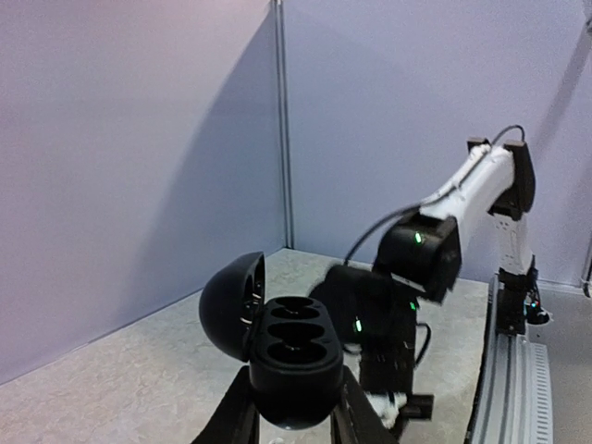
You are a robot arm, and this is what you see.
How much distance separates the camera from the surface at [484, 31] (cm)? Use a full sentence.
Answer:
From the lens, the surface at [484, 31] is about 64.3 centimeters away.
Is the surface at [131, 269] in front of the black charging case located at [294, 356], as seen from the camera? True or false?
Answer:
False
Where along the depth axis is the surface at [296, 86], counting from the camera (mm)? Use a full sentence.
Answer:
The surface at [296, 86] lies at roughly 1035 millimeters from the camera.
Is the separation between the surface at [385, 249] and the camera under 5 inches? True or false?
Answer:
False
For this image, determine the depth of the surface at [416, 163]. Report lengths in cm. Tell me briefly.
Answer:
The surface at [416, 163] is at a depth of 86.3 centimeters.
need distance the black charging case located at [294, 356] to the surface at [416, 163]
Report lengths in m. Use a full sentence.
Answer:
The black charging case located at [294, 356] and the surface at [416, 163] sit about 0.887 meters from each other.
